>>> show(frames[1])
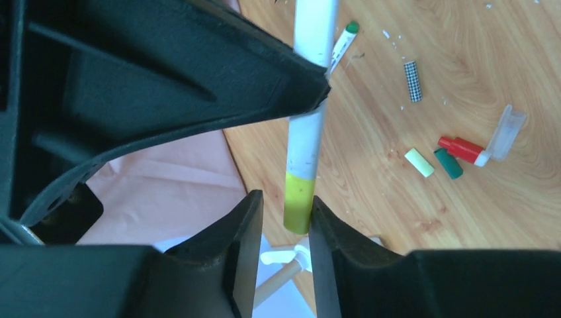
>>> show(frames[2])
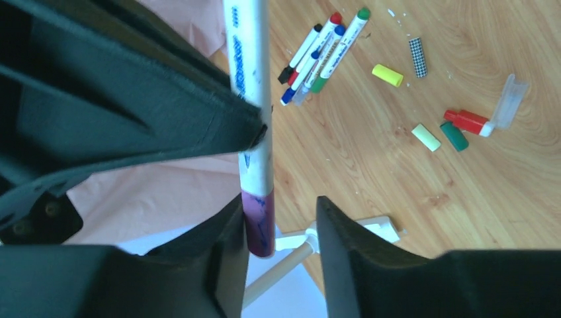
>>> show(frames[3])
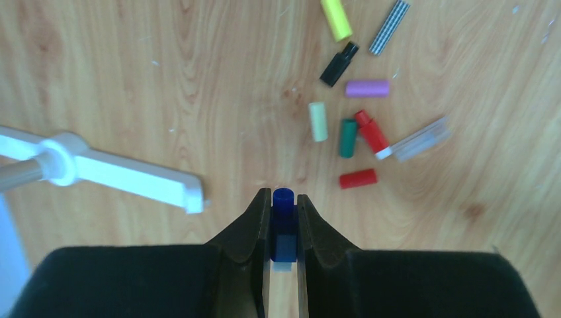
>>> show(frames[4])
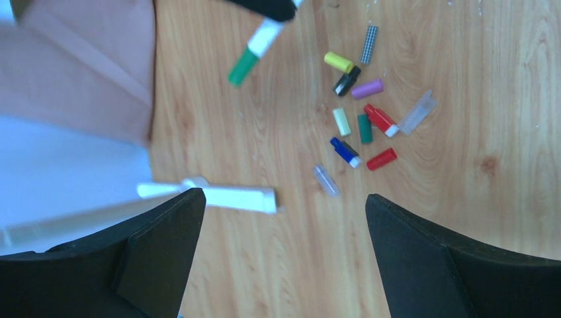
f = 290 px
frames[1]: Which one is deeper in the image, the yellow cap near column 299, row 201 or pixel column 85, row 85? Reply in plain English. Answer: As for pixel column 85, row 85 and the yellow cap near column 299, row 201, the farther away is the yellow cap near column 299, row 201.
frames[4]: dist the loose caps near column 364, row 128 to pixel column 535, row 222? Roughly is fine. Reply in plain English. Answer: As the crow flies, the loose caps near column 364, row 128 to pixel column 535, row 222 is 164 mm.
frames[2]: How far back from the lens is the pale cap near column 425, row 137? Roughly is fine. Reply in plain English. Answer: From where the picture was taken, the pale cap near column 425, row 137 is about 293 mm away.
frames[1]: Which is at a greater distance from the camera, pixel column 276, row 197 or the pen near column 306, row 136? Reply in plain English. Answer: Out of pixel column 276, row 197 and the pen near column 306, row 136, the one further from the camera is pixel column 276, row 197.
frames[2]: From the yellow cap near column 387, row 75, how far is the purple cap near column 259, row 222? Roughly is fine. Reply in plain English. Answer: Measured point to point, the yellow cap near column 387, row 75 and the purple cap near column 259, row 222 are 239 mm apart.
